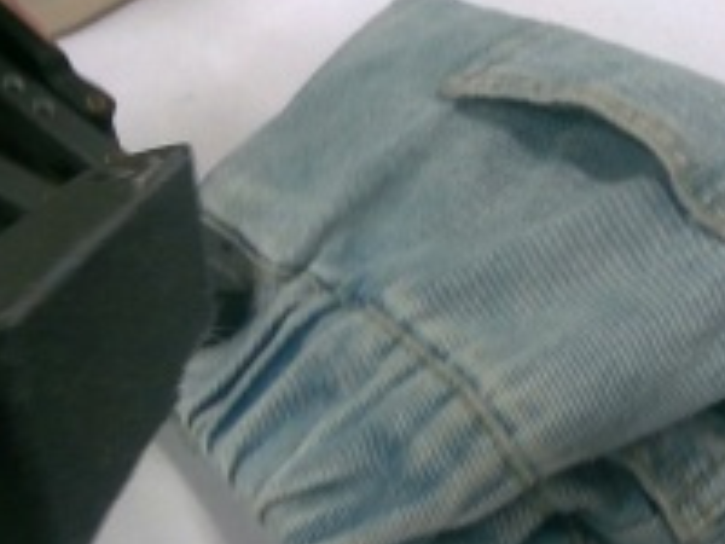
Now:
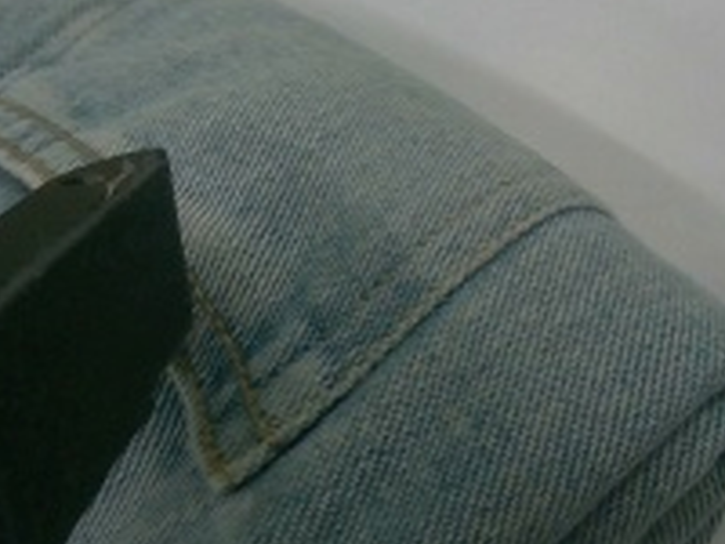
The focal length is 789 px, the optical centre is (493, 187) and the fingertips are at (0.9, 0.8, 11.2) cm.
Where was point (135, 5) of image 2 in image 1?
[545, 38]
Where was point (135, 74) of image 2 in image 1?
[584, 66]
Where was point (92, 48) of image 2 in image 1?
[532, 55]
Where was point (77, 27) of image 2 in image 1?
[507, 46]
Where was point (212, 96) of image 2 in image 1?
[648, 78]
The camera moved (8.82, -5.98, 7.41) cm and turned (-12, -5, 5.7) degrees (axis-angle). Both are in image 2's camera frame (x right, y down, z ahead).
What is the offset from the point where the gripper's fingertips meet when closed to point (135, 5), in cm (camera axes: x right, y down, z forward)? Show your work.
In image 1: (545, 38)
Lens distortion: small
Corrected for the turn = (545, 38) rotated by (12, 5, -5.7) degrees = (596, -154)
Disparity in x = 596 − 135 = 461 px
Pixels from centre = 596 − 493 = 103 px
Depth = (focal length × move right − pixels from centre × move ahead) ÷ disparity = (789 × 8.82 − 103 × 7.41) ÷ 461 = (6958.98 − 763.23) ÷ 461 = 6195.75 ÷ 461 = 13.4 cm
Right of the camera = (x − centre x) × depth ÷ focal length = (135 − 493) × 13.4 ÷ 789 = -6.1 cm
Down from the camera = (y − centre y) × depth ÷ focal length = (5 − 187) × 13.4 ÷ 789 = -3.1 cm
From the fingertips = (right, down, depth) − fingertips = (-6.1, -3.1, 13.4) − (0.9, 0.8, 11.2) = (-7.0, -3.9, 2.2) cm
Is that point where the fingertips would close? no
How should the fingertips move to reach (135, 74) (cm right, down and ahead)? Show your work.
In image 1: (584, 66)
Lens distortion: small
Corrected for the turn = (584, 66) rotated by (12, 5, -5.7) degrees = (640, -127)
Disparity in x = 640 − 135 = 505 px
Pixels from centre = 640 − 493 = 147 px
Depth = (focal length × move right − pixels from centre × move ahead) ÷ disparity = (789 × 8.82 − 147 × 7.41) ÷ 505 = (6958.98 − 1089.27) ÷ 505 = 5869.71 ÷ 505 = 11.6 cm
Right of the camera = (x − centre x) × depth ÷ focal length = (135 − 493) × 11.6 ÷ 789 = -5.3 cm
Down from the camera = (y − centre y) × depth ÷ focal length = (74 − 187) × 11.6 ÷ 789 = -1.7 cm
From the fingertips = (right, down, depth) − fingertips = (-5.3, -1.7, 11.6) − (0.9, 0.8, 11.2) = (-6.2, -2.5, 0.4) cm
Is that point where the fingertips would close? no
